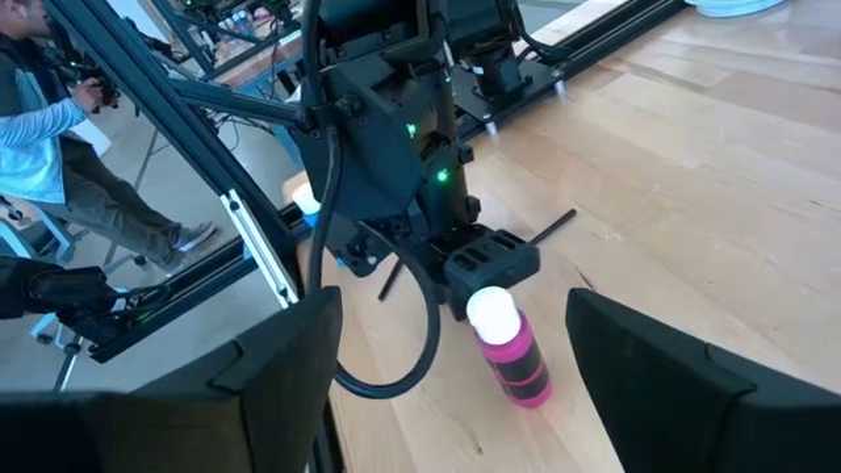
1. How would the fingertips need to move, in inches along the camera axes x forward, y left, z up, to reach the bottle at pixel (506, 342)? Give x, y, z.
(5.4, -1.6, -1.7)
